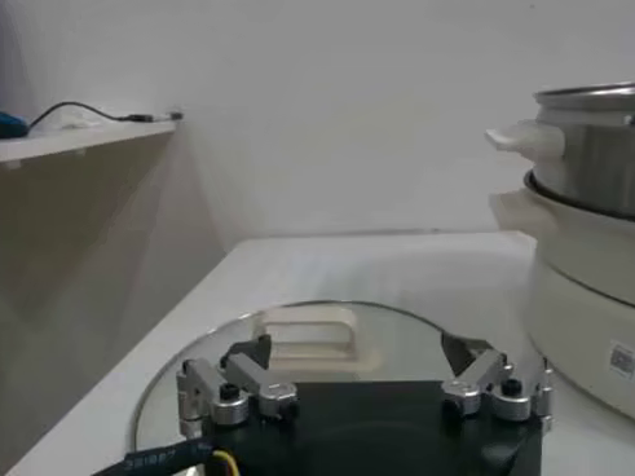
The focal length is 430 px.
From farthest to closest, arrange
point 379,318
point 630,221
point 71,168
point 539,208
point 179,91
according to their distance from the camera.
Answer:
point 71,168
point 179,91
point 379,318
point 539,208
point 630,221

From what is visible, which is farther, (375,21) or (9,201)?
(9,201)

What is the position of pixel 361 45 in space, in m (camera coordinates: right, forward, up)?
(0.065, 0.625, 0.283)

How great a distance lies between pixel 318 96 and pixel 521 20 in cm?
30.4

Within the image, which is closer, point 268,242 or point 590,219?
point 590,219

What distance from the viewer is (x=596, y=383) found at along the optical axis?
11.47 inches

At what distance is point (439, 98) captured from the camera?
62.8 cm

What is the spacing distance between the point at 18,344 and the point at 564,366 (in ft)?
3.488

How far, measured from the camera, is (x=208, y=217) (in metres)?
0.765

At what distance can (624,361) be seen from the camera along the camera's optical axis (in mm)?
269

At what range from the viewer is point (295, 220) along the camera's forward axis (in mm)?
737

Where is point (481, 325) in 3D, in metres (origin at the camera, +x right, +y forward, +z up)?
(0.167, 0.423, -0.089)

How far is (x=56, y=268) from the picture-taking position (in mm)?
861

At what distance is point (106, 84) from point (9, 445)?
0.943 meters

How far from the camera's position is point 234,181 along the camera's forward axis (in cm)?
73.3

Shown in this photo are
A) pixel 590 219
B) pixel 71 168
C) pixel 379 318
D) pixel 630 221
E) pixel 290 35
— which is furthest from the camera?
pixel 71 168

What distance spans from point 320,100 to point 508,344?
1.482ft

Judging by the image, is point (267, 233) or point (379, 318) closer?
point (379, 318)

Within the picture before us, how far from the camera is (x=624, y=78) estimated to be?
56.9cm

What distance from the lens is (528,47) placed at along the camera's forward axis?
58.1 centimetres

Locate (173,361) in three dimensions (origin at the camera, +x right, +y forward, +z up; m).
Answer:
(-0.137, 0.411, -0.118)

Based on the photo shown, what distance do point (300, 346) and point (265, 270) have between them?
0.272 m

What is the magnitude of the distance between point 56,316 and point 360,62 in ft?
2.593
